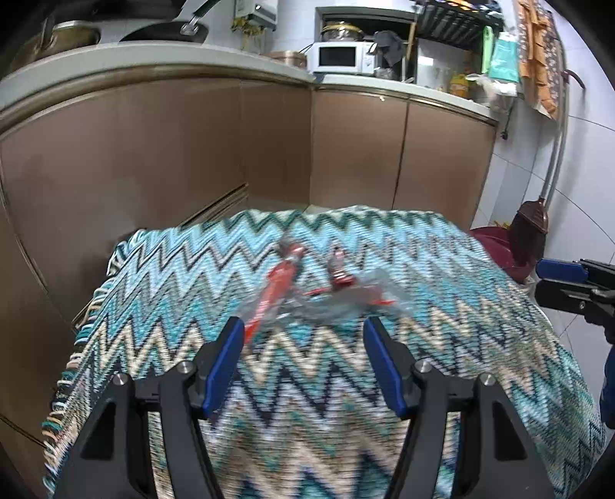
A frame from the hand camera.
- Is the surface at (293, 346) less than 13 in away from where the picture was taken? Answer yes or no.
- Yes
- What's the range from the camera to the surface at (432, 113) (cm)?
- Close to 79.2 cm.
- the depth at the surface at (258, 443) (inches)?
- Around 5.1 in.
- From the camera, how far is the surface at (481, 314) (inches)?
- Depth: 8.6 in.
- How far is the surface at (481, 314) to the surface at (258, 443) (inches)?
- About 10.6 in apart.
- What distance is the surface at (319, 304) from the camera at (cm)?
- 21.3 cm, roughly.
